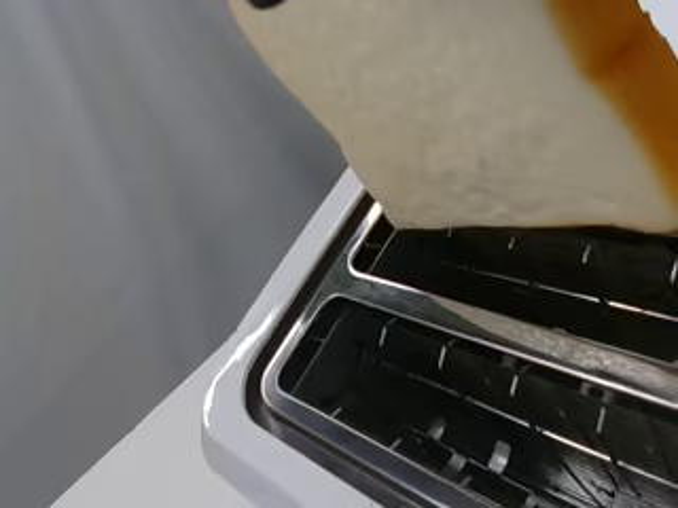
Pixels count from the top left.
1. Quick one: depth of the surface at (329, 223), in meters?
0.241 meters or so.
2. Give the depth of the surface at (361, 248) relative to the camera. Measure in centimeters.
Its depth is about 22.5 centimeters.
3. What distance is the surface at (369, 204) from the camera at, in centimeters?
The depth is 23.8 centimeters.
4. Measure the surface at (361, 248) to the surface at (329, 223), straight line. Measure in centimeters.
Approximately 2.2 centimeters.
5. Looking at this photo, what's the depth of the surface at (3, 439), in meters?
Approximately 0.581 meters.
